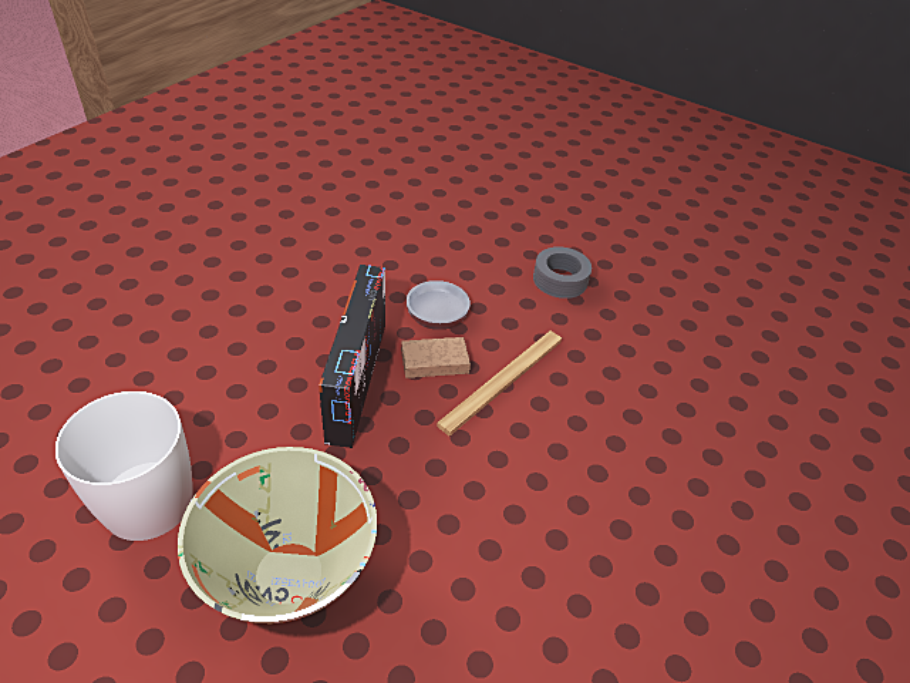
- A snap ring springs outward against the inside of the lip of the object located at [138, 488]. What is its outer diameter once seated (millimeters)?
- Approx. 65 mm.
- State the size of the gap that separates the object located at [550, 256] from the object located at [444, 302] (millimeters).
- Approx. 71 mm.
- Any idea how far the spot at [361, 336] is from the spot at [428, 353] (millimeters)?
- Approx. 80 mm.
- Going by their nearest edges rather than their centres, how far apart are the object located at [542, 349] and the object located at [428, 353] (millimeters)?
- Approx. 18 mm.
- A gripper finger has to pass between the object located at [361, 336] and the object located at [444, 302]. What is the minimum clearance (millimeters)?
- Approx. 23 mm.
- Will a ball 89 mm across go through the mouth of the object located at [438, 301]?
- No.
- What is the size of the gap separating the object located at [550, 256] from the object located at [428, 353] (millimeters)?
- Approx. 105 mm.
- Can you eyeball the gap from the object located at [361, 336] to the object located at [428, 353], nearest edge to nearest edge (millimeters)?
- Approx. 18 mm.
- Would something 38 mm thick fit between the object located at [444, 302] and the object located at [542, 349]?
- Yes.
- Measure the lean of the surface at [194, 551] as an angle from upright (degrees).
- Approx. 22°.
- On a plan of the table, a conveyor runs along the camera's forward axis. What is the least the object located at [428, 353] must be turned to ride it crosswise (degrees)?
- Approx. 9°.
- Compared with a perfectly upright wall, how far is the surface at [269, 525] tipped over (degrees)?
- Approx. 35°.
